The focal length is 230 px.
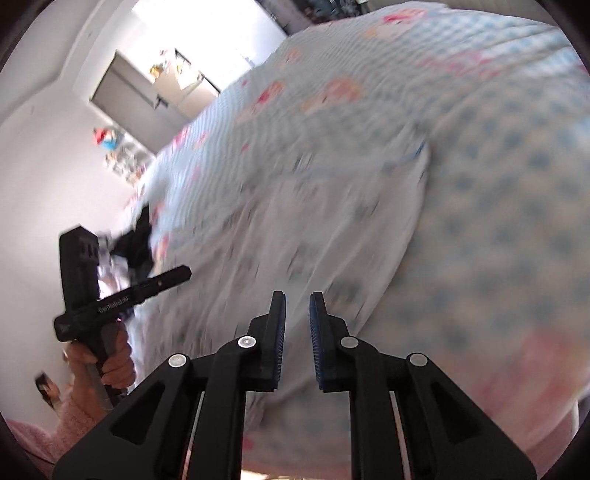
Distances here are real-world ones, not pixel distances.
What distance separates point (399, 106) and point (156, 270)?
0.591 meters

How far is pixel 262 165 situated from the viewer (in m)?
0.406

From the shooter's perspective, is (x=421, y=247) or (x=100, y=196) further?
(x=100, y=196)

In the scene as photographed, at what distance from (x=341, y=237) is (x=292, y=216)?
8.2cm

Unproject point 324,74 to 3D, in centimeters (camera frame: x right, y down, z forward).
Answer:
(8.2, -44.3, 48.0)

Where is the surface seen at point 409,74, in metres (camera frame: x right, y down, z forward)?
(0.186, -0.267, 0.254)

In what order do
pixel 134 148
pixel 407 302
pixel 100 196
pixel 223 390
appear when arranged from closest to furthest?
1. pixel 223 390
2. pixel 407 302
3. pixel 100 196
4. pixel 134 148

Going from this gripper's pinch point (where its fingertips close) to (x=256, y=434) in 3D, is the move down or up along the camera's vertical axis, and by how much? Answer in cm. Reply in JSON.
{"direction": "down", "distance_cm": 15.0}

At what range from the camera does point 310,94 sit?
0.473 m

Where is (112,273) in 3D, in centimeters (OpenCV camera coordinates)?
(-50.2, 8.8, 48.2)

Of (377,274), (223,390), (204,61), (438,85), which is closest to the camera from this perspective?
(223,390)

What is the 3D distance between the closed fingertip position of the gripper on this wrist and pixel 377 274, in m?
0.075

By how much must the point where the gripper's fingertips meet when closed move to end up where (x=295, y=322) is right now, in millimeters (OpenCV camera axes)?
(0, 31, 53)

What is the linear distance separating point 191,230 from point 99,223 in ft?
7.733

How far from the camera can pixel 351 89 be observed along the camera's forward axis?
375 millimetres

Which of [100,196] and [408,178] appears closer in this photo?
[408,178]

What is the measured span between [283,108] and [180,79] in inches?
74.52

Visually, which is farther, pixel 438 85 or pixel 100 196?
pixel 100 196

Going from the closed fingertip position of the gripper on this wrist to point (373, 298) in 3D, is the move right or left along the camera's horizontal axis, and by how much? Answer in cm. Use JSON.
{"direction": "right", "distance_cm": 5.9}

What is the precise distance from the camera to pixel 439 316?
0.118m

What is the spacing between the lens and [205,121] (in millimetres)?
938

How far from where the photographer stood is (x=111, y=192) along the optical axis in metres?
2.033

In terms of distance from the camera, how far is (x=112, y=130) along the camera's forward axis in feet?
6.700

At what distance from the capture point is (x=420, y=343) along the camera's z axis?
0.392 ft

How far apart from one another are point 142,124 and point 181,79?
46.13 inches

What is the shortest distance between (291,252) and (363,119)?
0.240 m

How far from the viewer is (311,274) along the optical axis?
0.199 meters
